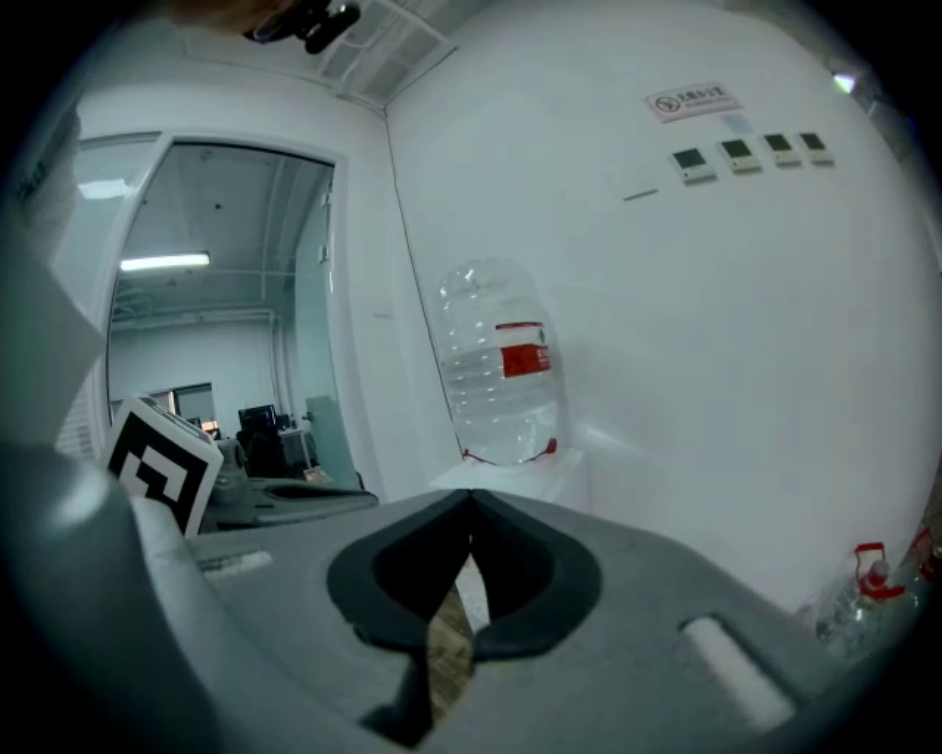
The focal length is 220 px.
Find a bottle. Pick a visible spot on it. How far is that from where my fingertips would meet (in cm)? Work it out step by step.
Where the fingertips would meet: pixel (459, 482), depth ≈ 10.7 cm
Bottle: pixel (504, 367), depth ≈ 41.4 cm
Ahead = object depth − fingertip depth = 41.4 − 10.7 = 30.7 cm
Right of the fingertips ≈ 6.6 cm
Down from the fingertips ≈ -7.3 cm
Straight-line distance = √(ahead² + right² + down²) = √(30.7² + 6.6² + (-7.3)²) = 32.2 cm
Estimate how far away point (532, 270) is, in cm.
57.4
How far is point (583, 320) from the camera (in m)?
0.510
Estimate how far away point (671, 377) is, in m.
0.396
